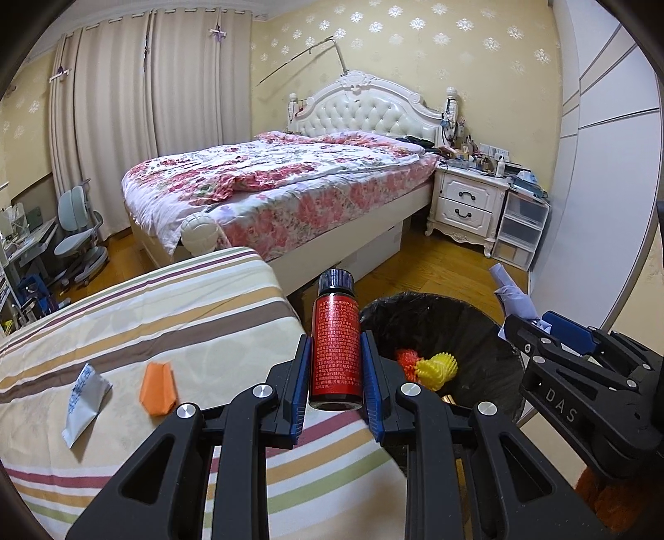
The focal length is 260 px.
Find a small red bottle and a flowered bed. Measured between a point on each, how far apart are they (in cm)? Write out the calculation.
Small red bottle: at (335, 353), depth: about 10.2 cm
Flowered bed: at (270, 182), depth: about 73.8 cm
Gap in the image plane: about 38.8 cm
Depth gap = 73.8 - 10.2 = 63.6 cm
Total distance = sqrt(gap in the image plane^2 + depth gap^2) = sqrt(38.8^2 + 63.6^2) = 74.5 cm
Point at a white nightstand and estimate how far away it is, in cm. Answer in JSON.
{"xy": [469, 204], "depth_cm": 149.9}
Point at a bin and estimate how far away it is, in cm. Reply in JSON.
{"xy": [477, 327], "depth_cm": 36.0}
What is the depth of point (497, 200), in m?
1.362
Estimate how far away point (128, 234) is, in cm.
200.8
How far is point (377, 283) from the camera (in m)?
1.349
